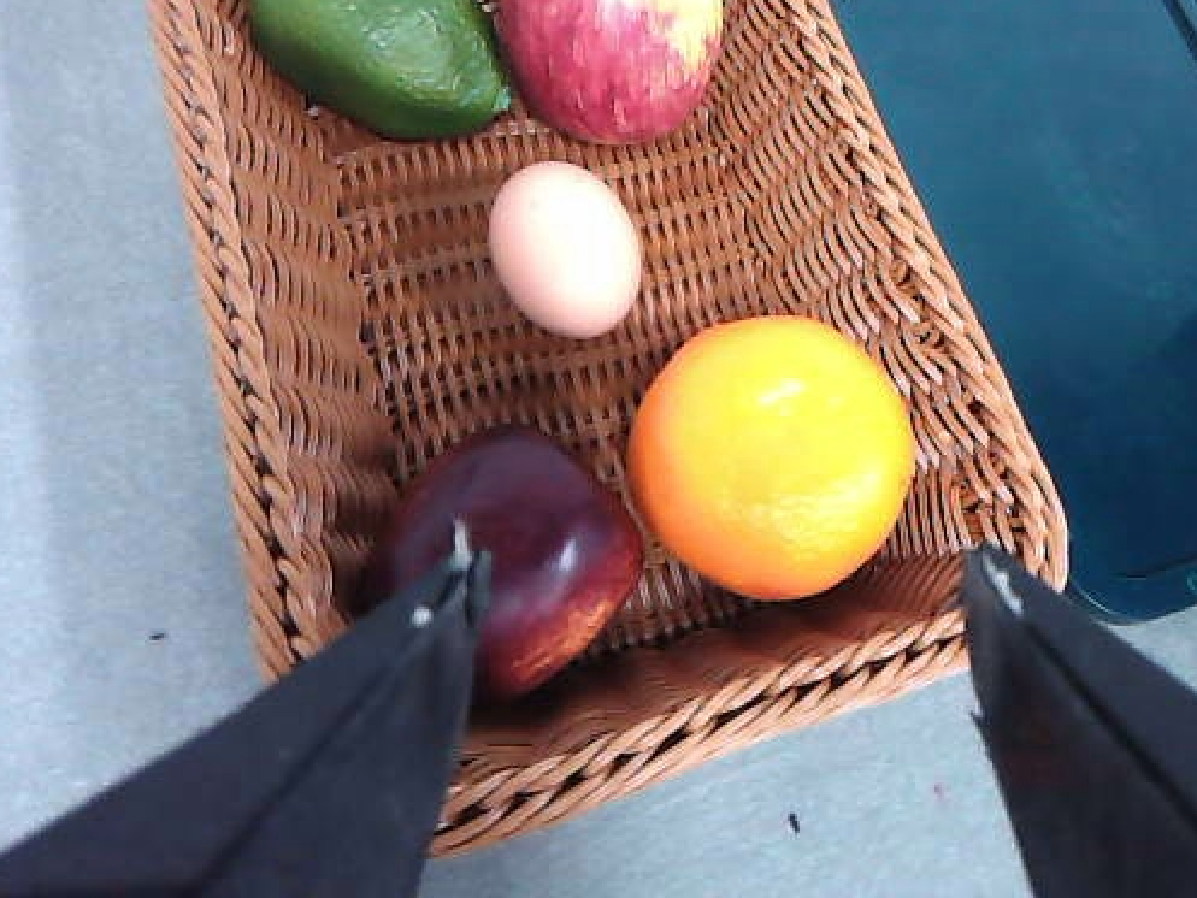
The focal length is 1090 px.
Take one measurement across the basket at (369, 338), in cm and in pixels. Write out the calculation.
Physical size ≈ 19.9 cm
Opposite edges: (220, 399), (891, 152)
Apparent size = √((891 - 220)² + (399 - 152)²) = 715 px
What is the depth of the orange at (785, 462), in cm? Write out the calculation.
Physical size ≈ 7.2 cm
Opposite edges: (659, 378), (887, 531)
Apparent size = √((887 - 659)² + (531 - 378)²) = 275 px
Distance from the camera = focal length · physical size / apparent size = 1090 · 7.2 / 275 = 28.5 cm
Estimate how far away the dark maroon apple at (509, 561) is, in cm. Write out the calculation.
Physical size ≈ 5.7 cm
Opposite edges: (415, 483), (595, 632)
Apparent size = √((595 - 415)² + (632 - 483)²) = 234 px
Distance from the camera = focal length · physical size / apparent size = 1090 · 5.7 / 234 = 26.6 cm
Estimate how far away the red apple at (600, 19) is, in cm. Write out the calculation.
Physical size ≈ 6.8 cm
Opposite edges: (499, 19), (721, 19)
Apparent size = 721 - 499 = 222 px
Distance from the camera = focal length · physical size / apparent size = 1090 · 6.8 / 222 = 33.4 cm
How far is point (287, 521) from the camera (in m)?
0.26
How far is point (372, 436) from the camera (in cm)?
31.6
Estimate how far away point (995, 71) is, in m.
0.43
